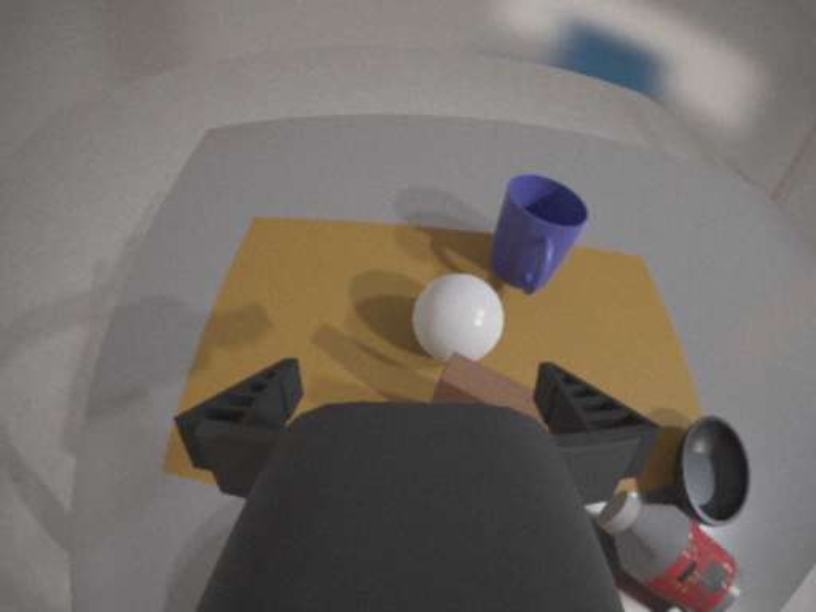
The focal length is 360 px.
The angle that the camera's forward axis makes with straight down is 37°.
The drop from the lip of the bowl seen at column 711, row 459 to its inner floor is 1.1 inches.
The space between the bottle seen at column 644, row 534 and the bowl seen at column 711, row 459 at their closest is 0.5 inches.
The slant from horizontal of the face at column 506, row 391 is 0°.
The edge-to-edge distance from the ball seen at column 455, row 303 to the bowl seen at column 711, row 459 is 7.3 inches.
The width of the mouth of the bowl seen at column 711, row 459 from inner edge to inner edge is 3.7 inches.
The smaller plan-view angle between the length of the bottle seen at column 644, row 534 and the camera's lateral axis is 45°.
